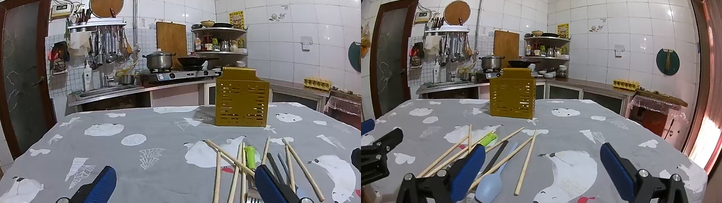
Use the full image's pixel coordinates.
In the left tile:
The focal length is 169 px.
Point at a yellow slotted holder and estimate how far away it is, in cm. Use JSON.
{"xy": [241, 101], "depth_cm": 44.3}
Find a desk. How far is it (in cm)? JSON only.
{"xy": [143, 164], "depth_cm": 29.6}
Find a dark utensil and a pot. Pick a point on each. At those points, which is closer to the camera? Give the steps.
Dark utensil: at (275, 167), depth ≈ 26.4 cm
Pot: at (158, 60), depth ≈ 144.9 cm
Depths: 26.4 < 144.9
Closer to the camera: dark utensil
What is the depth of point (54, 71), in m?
1.061
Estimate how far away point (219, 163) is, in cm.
29.0
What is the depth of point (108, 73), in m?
1.487
